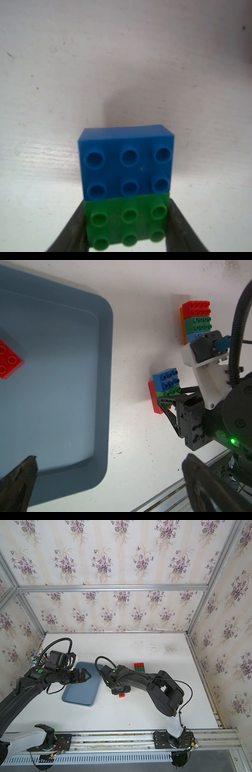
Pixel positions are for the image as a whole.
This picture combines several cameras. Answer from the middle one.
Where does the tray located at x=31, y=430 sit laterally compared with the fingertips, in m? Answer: 0.118 meters to the left.
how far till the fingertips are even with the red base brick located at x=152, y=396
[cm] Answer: About 19.9 centimeters.
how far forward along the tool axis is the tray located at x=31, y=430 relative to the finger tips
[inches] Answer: About 3.9 inches.
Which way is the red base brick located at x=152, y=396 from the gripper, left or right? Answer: Right.
